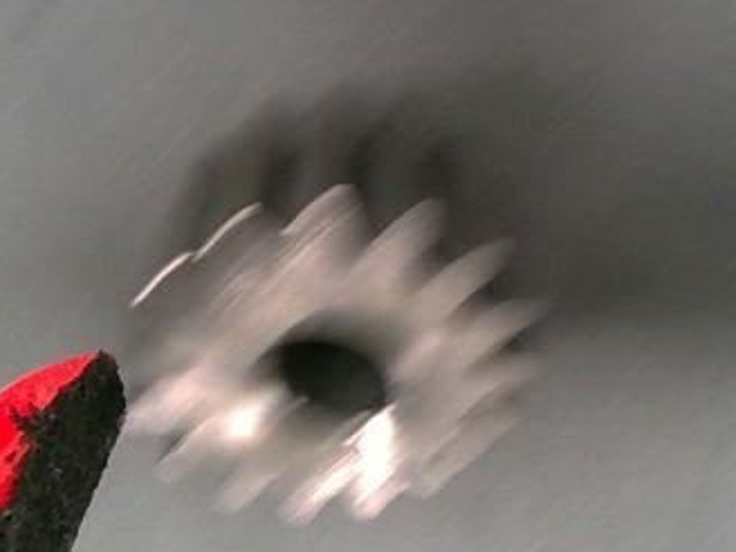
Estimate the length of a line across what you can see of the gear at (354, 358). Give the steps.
True size ≈ 4.9 cm
Opposite edges: (162, 332), (523, 382)
Apparent size = sqrt((523 - 162)^2 + (382 - 332)^2) = 364 px
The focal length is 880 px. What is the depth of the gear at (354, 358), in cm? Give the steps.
Distance from the camera = focal length * true size / apparent size = 880 * 4.9 / 364 = 11.8 cm
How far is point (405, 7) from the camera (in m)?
0.094
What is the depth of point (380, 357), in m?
0.109
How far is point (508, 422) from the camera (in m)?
0.128
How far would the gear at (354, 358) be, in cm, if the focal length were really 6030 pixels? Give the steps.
Distance from the camera = focal length * true size / apparent size = 6030 * 4.9 / 364 = 81.2 cm
